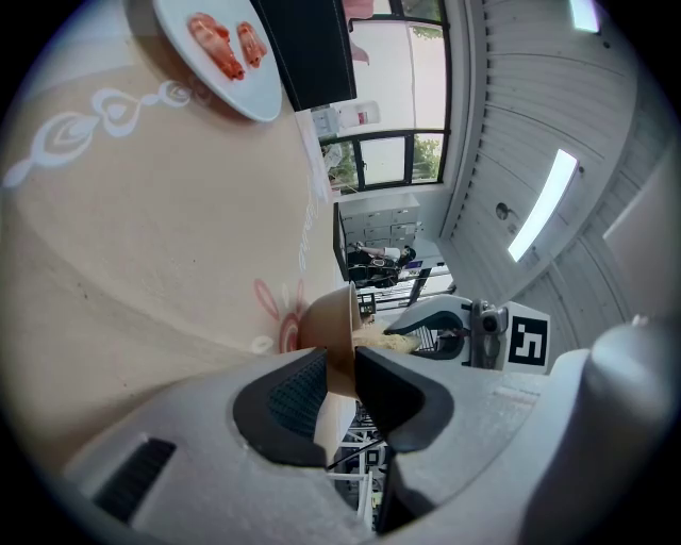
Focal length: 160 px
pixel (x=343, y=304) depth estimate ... 4.9 in.
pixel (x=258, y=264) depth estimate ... 3.7 in.
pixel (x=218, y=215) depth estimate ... 2.5 in.
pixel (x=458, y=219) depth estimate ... 113.5 in.
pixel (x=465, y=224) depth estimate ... 104.8 in.
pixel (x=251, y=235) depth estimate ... 3.6 in.
